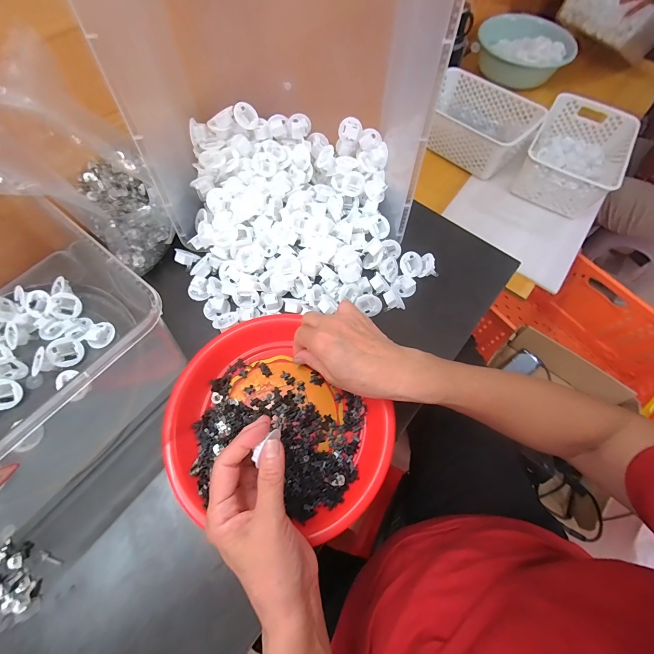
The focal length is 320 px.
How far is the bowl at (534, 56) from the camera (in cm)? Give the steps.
Endpoints: (479, 51), (577, 51)
True span ≈ 32.5 cm
Span in pixels = 577 - 479 = 98 px
Distance from the camera = focal length · true span / span in pixels = 320 · 32.5 / 98 = 106.1 cm
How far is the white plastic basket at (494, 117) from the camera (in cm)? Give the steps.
Endpoints: (439, 95), (533, 138)
True span ≈ 28.4 cm
Span in pixels = √((533 - 439)² + (138 - 95)²) = 103 px
Distance from the camera = focal length · true span / span in pixels = 320 · 28.4 / 103 = 88.2 cm
